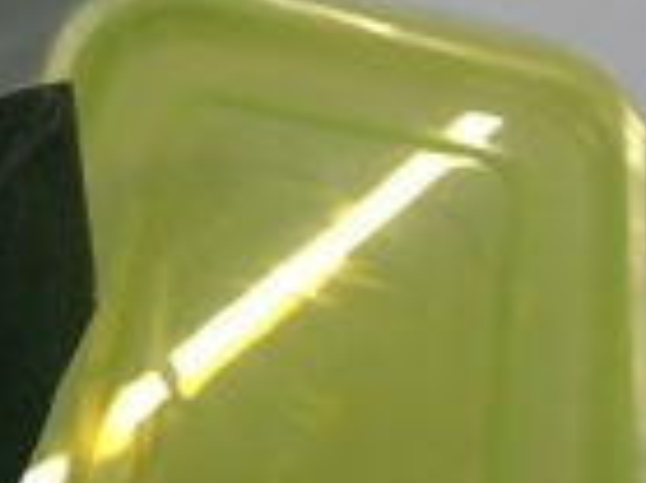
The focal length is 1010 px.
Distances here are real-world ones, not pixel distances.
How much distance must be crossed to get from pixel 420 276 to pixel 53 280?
12.6 cm

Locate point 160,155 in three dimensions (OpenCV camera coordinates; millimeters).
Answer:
(-34, -18, 214)

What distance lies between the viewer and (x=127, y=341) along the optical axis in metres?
0.202

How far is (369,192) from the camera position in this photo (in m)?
0.219

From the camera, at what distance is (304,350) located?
207 mm

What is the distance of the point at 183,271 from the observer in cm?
20.8

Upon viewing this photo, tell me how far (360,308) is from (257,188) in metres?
0.034

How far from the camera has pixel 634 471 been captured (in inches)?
8.08

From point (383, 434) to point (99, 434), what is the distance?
55mm

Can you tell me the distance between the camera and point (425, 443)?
204 millimetres

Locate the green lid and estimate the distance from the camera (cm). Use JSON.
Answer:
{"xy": [350, 392], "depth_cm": 20.5}

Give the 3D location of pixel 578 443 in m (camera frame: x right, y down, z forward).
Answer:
(0.052, 0.041, 0.207)

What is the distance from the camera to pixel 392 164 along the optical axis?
0.724ft

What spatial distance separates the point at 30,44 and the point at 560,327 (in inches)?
5.34

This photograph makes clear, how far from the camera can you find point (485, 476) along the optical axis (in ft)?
0.666
